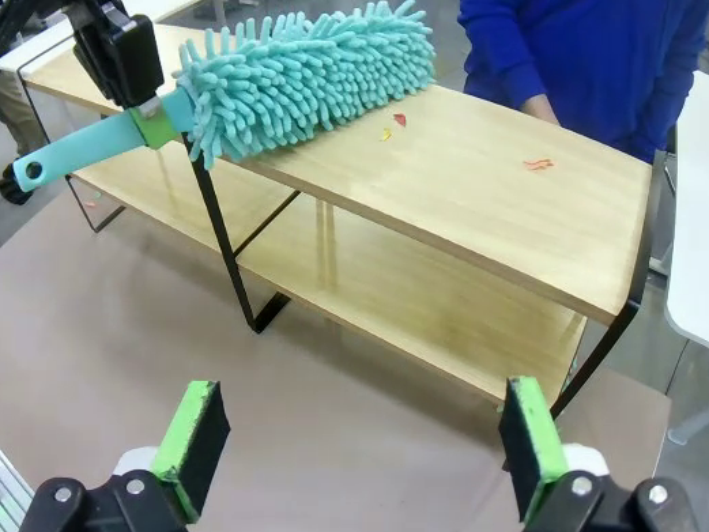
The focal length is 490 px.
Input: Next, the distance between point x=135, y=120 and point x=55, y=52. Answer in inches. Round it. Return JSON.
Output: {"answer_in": 25}
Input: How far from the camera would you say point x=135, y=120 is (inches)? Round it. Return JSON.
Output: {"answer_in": 13}
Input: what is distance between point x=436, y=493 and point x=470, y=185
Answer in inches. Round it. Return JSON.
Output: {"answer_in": 16}
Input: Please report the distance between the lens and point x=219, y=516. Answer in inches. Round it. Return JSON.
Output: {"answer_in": 23}
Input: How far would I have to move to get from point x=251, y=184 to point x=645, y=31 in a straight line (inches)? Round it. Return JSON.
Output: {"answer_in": 26}
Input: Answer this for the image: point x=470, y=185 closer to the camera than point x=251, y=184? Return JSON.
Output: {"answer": true}
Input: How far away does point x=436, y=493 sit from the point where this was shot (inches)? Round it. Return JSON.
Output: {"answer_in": 23}
